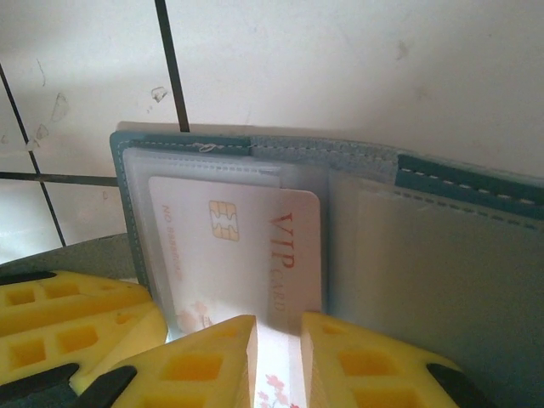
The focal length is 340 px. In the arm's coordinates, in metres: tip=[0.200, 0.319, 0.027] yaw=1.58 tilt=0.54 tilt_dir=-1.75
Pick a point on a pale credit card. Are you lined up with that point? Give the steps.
Pale credit card: pixel (240, 244)
Spot straight below the gripper: (281, 328)
Gap right in the image ≈ -0.012 m
Gap up in the image ≈ 0.024 m
Image right, in the arm's axes = (cos(yaw), sin(yaw)) = (cos(1.58), sin(1.58)) = (-0.009, 1.000)
Image up, in the arm's axes = (-sin(yaw), cos(yaw)) = (-1.000, -0.009)
Move = gap right × image right + gap up × image up = -0.012 × (-0.009, 1.000) + 0.024 × (-1.000, -0.009) = (-0.024, -0.012) m
New position = tip + move = (0.200, 0.319) + (-0.024, -0.012) = (0.176, 0.307) m
Length of the move = √((-0.024)² + (-0.012)²) = 0.027 m
Lined up (within 0.02 m)? 0.027 ≥ 0.02, so no
